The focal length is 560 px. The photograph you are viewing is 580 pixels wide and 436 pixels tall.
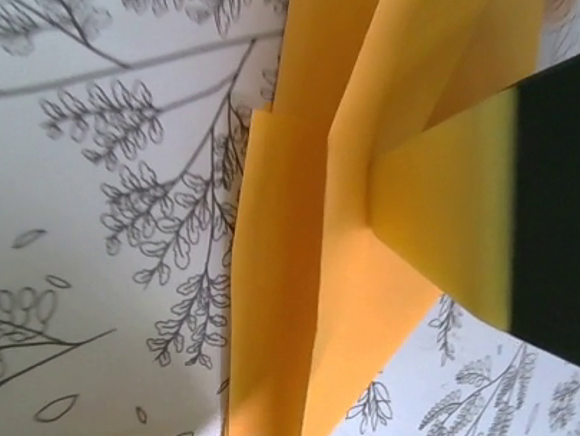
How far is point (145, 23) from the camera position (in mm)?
98

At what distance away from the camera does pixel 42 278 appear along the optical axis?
3.45 inches

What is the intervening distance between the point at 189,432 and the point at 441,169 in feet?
0.21

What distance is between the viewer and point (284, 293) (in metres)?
0.11

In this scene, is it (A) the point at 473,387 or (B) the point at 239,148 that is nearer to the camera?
(B) the point at 239,148

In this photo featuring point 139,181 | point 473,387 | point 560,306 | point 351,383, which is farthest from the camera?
point 473,387

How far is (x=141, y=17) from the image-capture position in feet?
0.32

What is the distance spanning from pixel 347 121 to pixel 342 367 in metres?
0.05

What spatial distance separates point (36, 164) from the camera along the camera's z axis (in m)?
0.09

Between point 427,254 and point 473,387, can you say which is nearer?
point 427,254

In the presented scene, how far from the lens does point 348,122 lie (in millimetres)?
107

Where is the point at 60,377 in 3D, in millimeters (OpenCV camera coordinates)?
(-37, 26, 89)

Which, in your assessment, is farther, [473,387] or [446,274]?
[473,387]

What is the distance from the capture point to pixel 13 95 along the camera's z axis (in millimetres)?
86

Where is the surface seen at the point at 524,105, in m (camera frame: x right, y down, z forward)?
(0.033, -0.016, 0.077)

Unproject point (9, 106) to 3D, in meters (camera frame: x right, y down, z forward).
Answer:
(-0.041, -0.016, 0.086)

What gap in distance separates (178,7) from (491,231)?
66 millimetres

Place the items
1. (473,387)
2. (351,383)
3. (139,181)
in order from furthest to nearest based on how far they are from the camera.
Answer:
1. (473,387)
2. (351,383)
3. (139,181)

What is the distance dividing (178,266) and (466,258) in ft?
0.16

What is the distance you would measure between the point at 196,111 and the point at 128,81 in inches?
0.51

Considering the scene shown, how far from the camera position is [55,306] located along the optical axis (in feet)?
0.29

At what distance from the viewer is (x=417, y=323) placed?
0.14 meters

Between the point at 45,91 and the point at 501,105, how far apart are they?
68 mm
